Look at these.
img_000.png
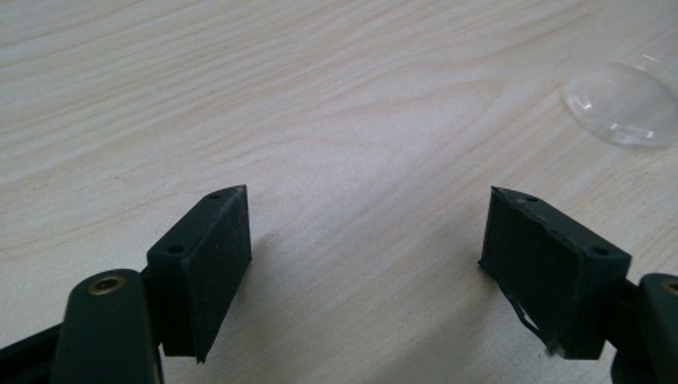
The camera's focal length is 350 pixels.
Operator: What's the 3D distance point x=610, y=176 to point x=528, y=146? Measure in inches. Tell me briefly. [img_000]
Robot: Measured in 3D, the distance from point x=610, y=176 to point x=528, y=146 is 1.1 inches.
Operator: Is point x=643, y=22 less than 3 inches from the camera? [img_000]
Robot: no
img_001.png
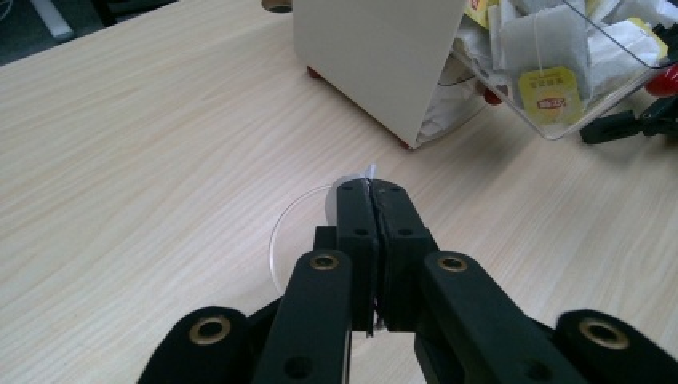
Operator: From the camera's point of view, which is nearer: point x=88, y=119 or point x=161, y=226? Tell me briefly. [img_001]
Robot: Point x=88, y=119 and point x=161, y=226 differ in depth, and the closer of them is point x=161, y=226.
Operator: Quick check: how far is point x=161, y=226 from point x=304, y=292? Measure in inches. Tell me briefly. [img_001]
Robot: As the crow flies, point x=161, y=226 to point x=304, y=292 is 8.7 inches.
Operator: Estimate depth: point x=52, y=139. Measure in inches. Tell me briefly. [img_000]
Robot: In camera coordinates, point x=52, y=139 has a depth of 5.0 inches.
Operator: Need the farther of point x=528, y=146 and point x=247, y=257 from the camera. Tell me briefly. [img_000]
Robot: Of point x=528, y=146 and point x=247, y=257, the one with the larger depth is point x=528, y=146.
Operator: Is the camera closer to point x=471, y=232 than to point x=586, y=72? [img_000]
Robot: yes
